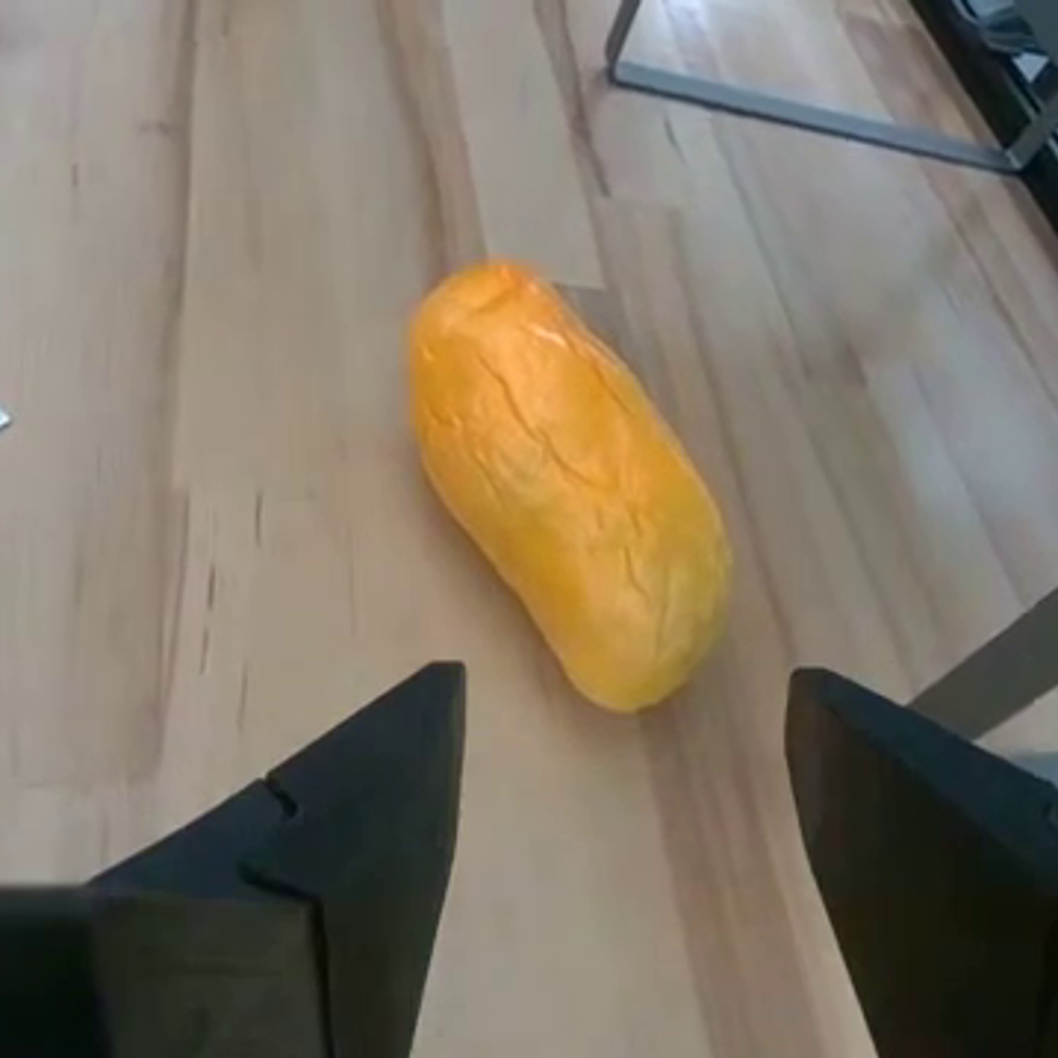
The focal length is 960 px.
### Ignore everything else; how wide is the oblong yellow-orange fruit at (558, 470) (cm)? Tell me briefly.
The width of the oblong yellow-orange fruit at (558, 470) is 5.4 centimeters.

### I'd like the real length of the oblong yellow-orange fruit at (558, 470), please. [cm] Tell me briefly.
Physically, the oblong yellow-orange fruit at (558, 470) is about 11.1 centimeters in length.

